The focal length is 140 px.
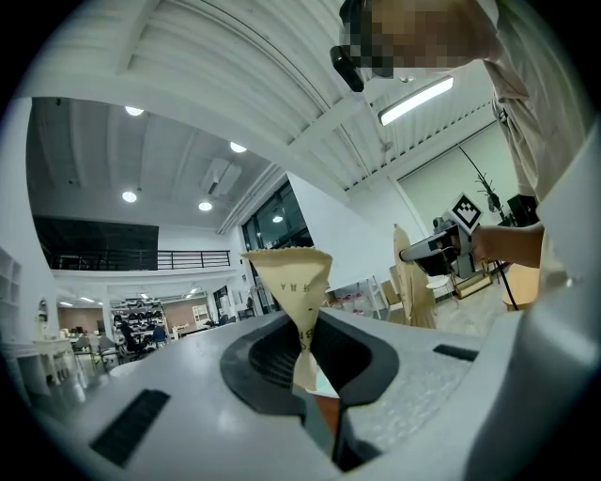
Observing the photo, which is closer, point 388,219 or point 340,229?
point 388,219

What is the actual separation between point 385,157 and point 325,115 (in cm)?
182.5

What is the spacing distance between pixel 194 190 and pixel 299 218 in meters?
4.951

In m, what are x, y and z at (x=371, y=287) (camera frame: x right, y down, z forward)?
(1.222, 0.869, 2.270)

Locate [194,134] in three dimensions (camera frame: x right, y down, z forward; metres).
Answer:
(-3.497, -3.406, 3.379)

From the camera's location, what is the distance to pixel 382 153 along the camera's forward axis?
7.488ft

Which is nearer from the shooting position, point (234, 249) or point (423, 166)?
point (423, 166)

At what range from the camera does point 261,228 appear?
6.038 meters

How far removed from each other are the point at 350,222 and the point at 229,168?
432.4cm

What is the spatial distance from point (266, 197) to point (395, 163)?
456.5 cm

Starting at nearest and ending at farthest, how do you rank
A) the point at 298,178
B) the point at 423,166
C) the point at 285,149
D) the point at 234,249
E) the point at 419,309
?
the point at 285,149 → the point at 419,309 → the point at 423,166 → the point at 298,178 → the point at 234,249

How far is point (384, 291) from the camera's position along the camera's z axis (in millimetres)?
2644

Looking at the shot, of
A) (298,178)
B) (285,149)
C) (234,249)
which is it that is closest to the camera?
(285,149)

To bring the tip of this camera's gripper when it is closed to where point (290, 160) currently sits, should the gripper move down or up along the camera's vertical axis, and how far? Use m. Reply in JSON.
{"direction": "up", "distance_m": 1.007}

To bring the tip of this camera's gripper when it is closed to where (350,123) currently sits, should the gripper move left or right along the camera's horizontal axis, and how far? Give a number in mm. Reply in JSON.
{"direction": "right", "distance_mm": 656}

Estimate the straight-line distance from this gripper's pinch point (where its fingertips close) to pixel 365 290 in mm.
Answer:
2828

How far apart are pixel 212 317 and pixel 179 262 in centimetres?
579.6

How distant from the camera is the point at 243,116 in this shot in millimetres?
1070

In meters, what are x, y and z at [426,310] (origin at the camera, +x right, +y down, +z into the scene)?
(2.276, 1.313, 1.918)

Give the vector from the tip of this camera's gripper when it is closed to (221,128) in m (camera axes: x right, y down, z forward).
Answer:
(-0.704, -1.010, 0.840)

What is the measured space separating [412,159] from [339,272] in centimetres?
311.5

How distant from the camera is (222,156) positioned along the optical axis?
177.03 inches

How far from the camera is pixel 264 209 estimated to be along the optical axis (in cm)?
591.0

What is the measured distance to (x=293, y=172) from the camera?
71.07 inches

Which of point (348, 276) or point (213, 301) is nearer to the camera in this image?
point (348, 276)

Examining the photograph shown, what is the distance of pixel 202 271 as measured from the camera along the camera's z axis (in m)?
5.324

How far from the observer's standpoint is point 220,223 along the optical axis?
7035 mm
